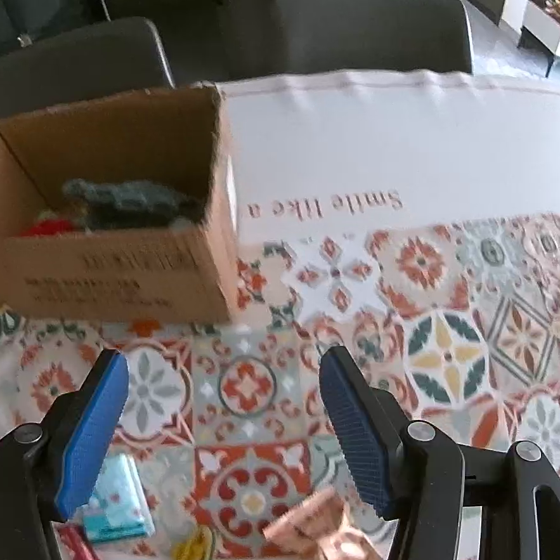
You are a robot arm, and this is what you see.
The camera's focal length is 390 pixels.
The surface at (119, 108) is 0.14 meters above the work surface.
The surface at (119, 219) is 0.12 meters above the work surface.
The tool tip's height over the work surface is 0.20 meters.
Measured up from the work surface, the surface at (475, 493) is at 0.24 meters.
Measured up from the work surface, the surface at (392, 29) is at 0.04 meters.
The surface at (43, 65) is 0.08 meters above the work surface.
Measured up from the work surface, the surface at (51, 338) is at 0.00 meters.
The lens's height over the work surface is 0.33 meters.
